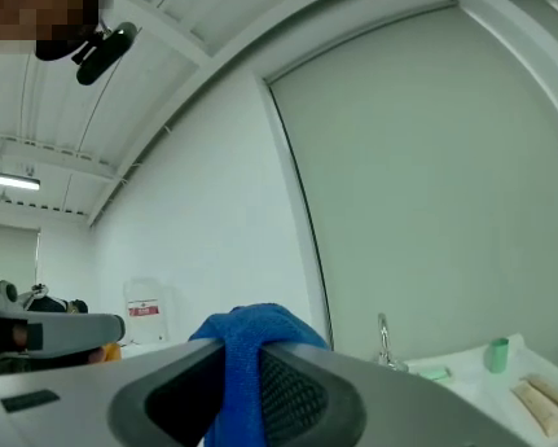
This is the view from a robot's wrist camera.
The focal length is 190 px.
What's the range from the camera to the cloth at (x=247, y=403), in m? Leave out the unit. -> 0.063
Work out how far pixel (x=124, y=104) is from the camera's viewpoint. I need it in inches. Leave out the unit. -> 56.4
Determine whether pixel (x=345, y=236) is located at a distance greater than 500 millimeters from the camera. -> yes
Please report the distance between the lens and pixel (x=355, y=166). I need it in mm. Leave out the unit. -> 948
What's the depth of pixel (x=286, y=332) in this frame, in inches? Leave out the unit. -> 3.2
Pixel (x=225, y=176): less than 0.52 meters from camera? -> no
